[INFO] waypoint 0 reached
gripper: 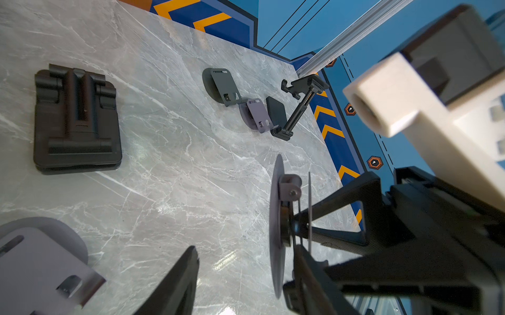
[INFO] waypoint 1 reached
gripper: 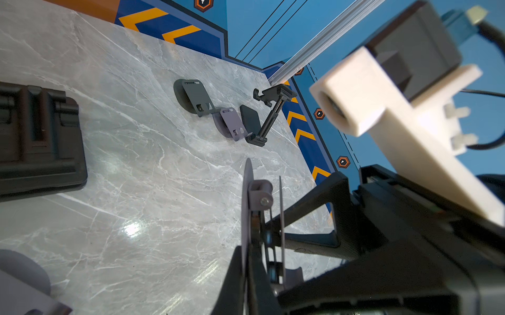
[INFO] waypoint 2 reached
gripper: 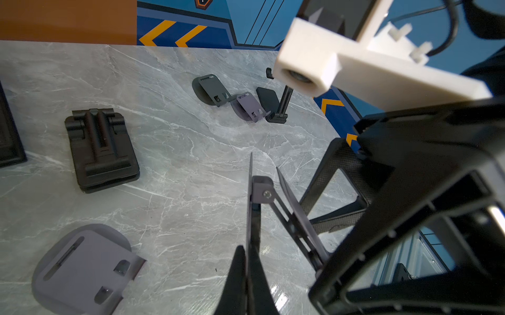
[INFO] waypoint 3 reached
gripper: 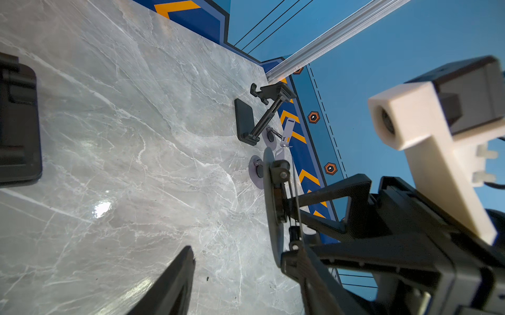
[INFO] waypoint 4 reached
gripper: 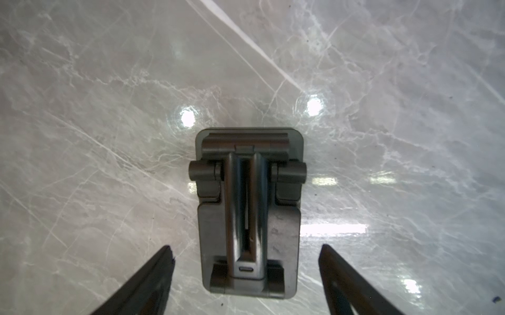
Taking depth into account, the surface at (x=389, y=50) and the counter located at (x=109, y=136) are 19.1 cm apart.
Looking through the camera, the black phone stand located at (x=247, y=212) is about 10.5 cm away.
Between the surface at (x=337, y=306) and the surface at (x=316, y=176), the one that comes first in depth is the surface at (x=337, y=306).
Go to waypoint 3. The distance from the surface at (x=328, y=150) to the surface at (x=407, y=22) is 40.9 cm.
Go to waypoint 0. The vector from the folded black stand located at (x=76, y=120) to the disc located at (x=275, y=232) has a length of 22.1 cm.
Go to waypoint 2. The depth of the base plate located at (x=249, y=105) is 44.4 cm.
